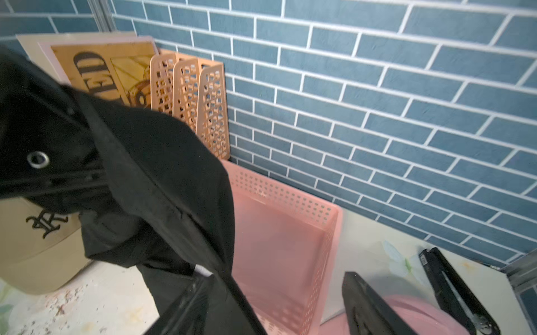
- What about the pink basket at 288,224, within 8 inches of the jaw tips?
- No.
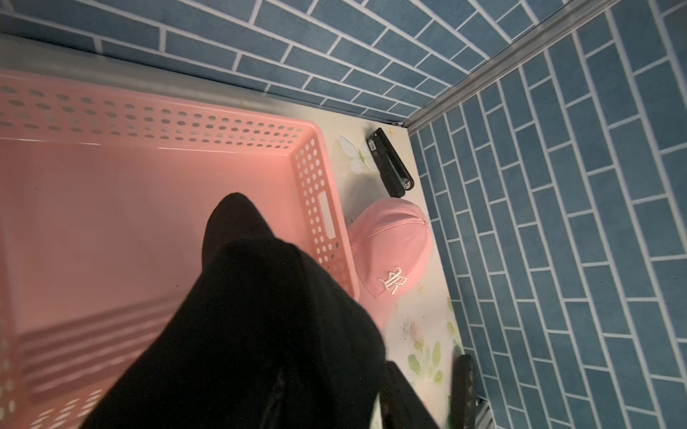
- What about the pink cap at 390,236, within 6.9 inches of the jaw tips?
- No.
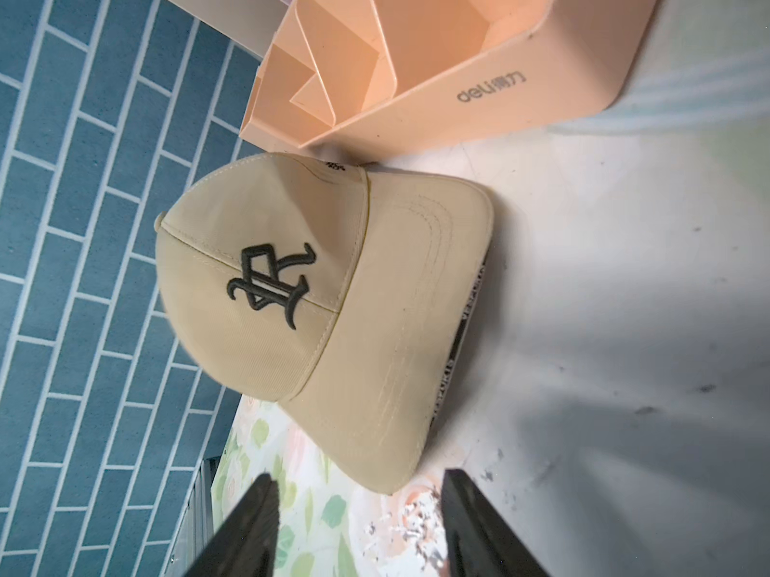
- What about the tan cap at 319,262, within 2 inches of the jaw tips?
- No.
